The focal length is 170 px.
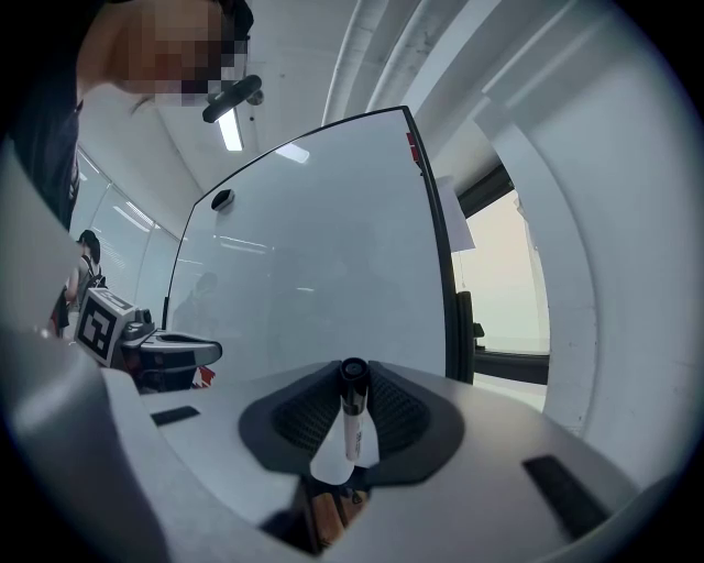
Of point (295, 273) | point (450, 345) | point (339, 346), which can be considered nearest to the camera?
point (450, 345)

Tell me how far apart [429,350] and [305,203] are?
396mm

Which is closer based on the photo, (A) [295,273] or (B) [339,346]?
(B) [339,346]

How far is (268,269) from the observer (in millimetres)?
358

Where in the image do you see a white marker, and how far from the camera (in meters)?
(352, 423), 0.109 meters

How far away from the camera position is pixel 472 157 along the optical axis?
54.9 cm

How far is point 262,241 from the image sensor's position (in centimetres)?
38.9

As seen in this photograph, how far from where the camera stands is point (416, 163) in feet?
0.983

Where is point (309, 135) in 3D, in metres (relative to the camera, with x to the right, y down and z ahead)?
(-0.153, -0.501, 0.452)

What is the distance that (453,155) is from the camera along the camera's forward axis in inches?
22.41

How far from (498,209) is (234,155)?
324.6 centimetres

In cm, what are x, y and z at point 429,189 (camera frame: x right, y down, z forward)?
(14.3, -17.5, 27.7)

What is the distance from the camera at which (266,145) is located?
178.7 centimetres

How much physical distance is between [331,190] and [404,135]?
0.785 ft

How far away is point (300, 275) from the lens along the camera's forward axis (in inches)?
12.77

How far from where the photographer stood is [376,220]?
297 millimetres

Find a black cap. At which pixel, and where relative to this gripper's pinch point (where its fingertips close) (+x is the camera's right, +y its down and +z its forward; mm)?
(353, 373), offset (7, 4, -11)

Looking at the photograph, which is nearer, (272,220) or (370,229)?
(370,229)

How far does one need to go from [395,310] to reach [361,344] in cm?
7.8
